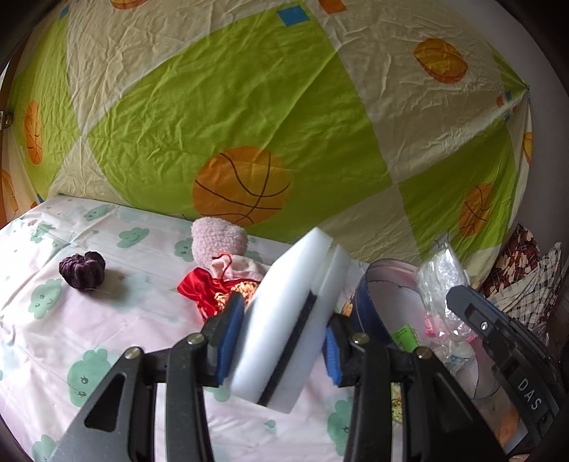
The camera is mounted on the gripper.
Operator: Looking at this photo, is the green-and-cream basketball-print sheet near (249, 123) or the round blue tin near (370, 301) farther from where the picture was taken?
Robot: The green-and-cream basketball-print sheet.
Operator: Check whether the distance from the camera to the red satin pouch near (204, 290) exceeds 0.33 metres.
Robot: No.
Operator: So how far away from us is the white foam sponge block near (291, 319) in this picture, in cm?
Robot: 8.6 centimetres.
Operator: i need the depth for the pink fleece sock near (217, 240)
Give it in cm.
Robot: 24.7 centimetres.
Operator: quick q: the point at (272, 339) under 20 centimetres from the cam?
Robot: Yes.
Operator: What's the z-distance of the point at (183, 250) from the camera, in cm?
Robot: 29.6 centimetres.
